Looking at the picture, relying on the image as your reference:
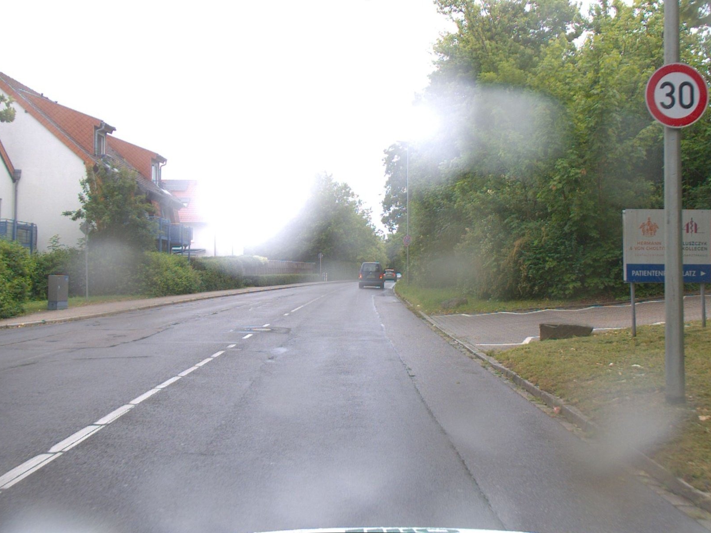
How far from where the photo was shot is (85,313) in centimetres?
2339

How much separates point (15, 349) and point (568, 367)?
33.1 feet

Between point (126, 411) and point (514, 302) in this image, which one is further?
point (514, 302)

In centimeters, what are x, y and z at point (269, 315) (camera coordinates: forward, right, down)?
(2164, -260, 141)

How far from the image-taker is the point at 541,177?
21.0 meters

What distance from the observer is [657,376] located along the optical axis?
326 inches

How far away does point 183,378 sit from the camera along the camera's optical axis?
31.5 ft

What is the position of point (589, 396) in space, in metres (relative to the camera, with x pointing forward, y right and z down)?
(7.59, 2.48, 1.32)

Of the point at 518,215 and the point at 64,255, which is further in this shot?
the point at 64,255

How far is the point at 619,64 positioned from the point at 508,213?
57.3 feet

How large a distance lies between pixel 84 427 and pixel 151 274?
94.0 feet

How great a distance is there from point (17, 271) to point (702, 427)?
72.6ft

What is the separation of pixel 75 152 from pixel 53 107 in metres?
3.73

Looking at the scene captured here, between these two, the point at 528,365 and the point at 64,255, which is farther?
the point at 64,255

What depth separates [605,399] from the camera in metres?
7.36

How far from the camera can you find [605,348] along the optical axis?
11.0 metres

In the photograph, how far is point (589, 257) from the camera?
20770 mm

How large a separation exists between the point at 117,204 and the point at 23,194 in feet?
24.6

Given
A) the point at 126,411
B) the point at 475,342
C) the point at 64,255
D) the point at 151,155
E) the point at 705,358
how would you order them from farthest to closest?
the point at 151,155, the point at 64,255, the point at 475,342, the point at 705,358, the point at 126,411

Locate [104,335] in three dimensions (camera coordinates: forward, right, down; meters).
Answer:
(16.32, -5.67, 1.49)

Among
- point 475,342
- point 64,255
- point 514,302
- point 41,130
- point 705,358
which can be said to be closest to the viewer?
point 705,358

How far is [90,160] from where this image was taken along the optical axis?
36.8 meters

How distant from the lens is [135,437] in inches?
252
